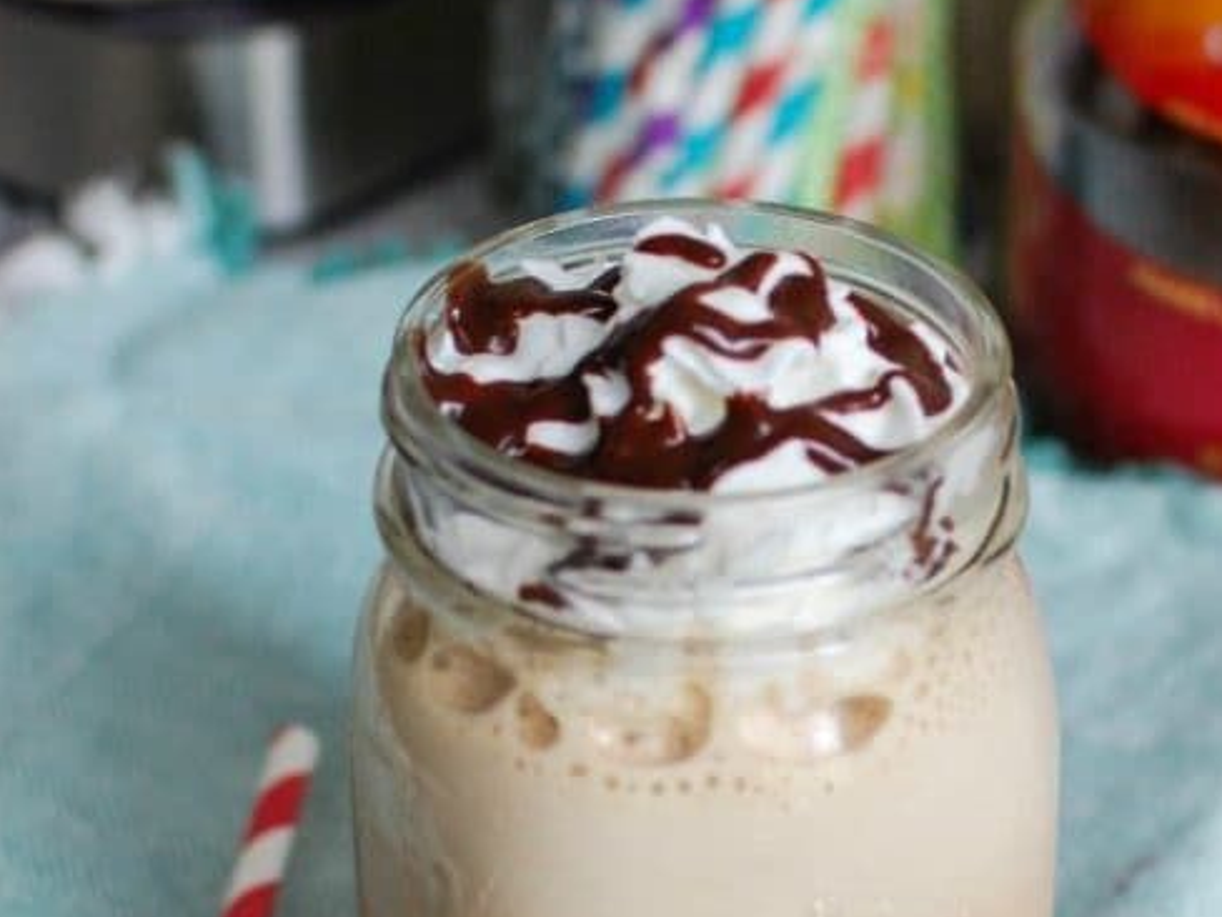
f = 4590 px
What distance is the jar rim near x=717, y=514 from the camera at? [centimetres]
I'd say 49.9 centimetres.

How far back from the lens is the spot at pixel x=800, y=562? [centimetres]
Estimated at 50.5 centimetres.

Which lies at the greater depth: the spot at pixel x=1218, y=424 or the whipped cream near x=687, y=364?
The spot at pixel x=1218, y=424 sits farther back.

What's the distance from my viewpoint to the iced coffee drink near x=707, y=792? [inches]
Close to 20.0 inches.

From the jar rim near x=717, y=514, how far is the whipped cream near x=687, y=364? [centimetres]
The distance is about 2.2 centimetres.

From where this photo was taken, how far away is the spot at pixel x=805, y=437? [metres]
0.511 metres.

